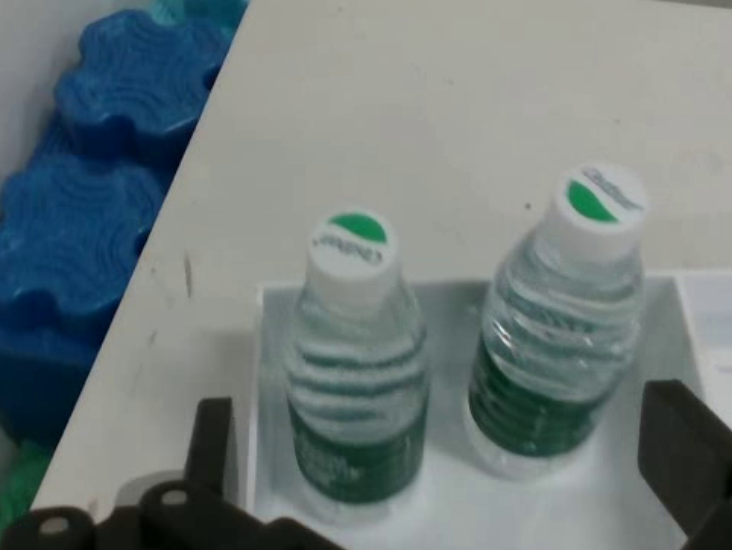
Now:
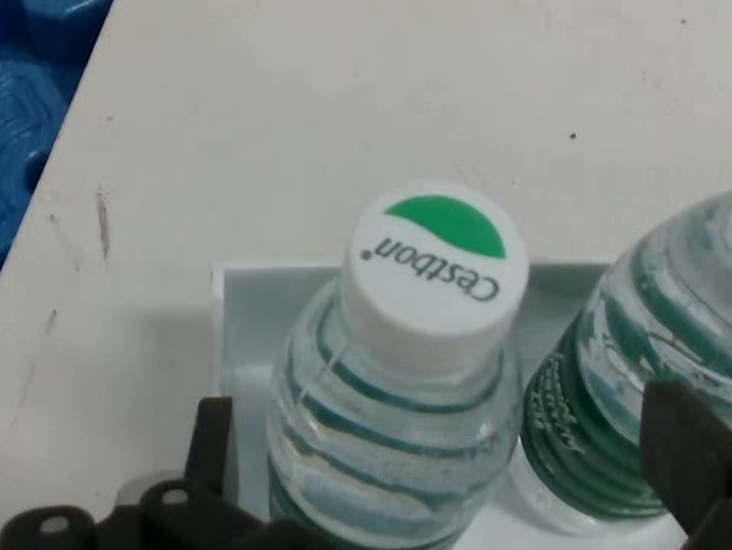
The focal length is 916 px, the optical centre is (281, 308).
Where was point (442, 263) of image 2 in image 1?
[354, 245]
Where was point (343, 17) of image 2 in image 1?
[363, 127]
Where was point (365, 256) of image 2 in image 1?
[315, 243]
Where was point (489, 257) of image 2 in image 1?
[378, 242]
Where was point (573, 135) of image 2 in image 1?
[528, 205]
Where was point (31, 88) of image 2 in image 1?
[139, 185]
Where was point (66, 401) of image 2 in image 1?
[162, 392]
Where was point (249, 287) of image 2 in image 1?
[282, 300]
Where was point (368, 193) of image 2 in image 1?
hidden
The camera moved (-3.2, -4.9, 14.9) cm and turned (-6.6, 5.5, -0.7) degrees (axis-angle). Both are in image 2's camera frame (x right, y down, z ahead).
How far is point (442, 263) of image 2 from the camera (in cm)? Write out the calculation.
Same point in image 1: (354, 245)
Lens distortion: small
Without the rotation = (354, 245) rotated by (6.6, -5.5, 0.7) degrees = (268, 138)
Parallax in x = 268 - 442 = -174 px
Pixels from centre = 268 - 281 = -13 px
Depth = (focal length * move right - pixels from centre * move ahead) / parallax = (916 * (-3.2) - (-13) * 14.9) / (-174) = (-2931.2 - (-193.7)) / (-174) = -2737.5 / (-174) = 15.7 cm
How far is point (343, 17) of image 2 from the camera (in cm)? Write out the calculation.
Same point in image 1: (363, 127)
Lens distortion: small
Without the rotation = (363, 127) rotated by (6.6, -5.5, 0.7) degrees = (279, 16)
Parallax in x = 279 - 343 = -64 px
Pixels from centre = 279 - 281 = -2 px
Depth = (focal length * move right - pixels from centre * move ahead) / parallax = (916 * (-3.2) - (-2) * 14.9) / (-64) = (-2931.2 - (-29.8)) / (-64) = -2901.4 / (-64) = 45.3 cm
